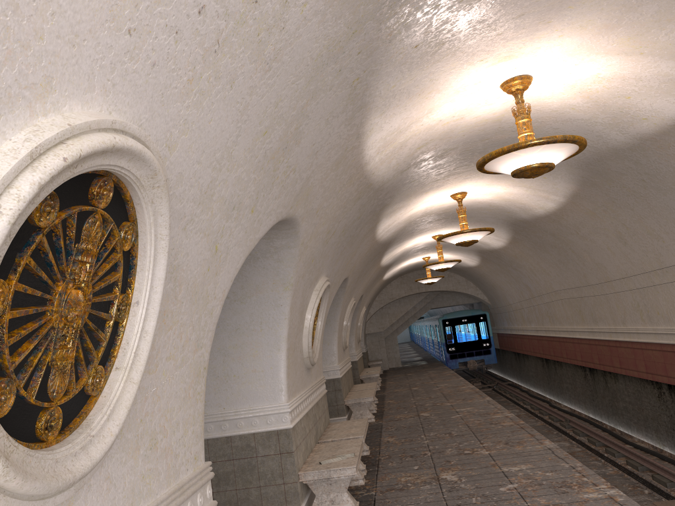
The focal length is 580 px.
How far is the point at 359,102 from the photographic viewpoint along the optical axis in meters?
4.29

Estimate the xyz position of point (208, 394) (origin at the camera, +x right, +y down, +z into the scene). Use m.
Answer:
(-1.36, 1.50, 6.18)

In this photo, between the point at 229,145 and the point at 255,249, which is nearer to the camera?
the point at 229,145

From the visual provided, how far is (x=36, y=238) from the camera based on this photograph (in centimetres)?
166

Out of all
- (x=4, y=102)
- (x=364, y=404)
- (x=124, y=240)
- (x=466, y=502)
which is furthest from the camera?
(x=364, y=404)

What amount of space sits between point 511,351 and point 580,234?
1301 cm

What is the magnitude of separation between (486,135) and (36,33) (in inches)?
250

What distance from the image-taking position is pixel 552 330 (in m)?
16.1

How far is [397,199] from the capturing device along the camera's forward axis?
882 centimetres

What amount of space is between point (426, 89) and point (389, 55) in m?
1.17

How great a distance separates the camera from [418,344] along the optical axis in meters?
48.7

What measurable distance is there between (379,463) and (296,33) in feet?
22.1

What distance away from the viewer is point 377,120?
16.3ft

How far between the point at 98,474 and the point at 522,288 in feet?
55.5

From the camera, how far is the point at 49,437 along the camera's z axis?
185 cm

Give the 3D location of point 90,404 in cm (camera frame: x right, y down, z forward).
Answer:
(-89, 54, 211)

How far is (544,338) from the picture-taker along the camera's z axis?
56.3ft

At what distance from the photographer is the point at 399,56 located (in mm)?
4066

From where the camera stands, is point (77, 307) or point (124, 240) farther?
point (124, 240)

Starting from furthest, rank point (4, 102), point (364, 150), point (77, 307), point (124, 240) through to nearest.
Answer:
point (364, 150) → point (124, 240) → point (77, 307) → point (4, 102)

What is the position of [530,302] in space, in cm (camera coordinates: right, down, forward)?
(585, 150, 1767)

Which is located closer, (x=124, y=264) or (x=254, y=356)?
(x=124, y=264)

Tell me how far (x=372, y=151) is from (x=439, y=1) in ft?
6.90
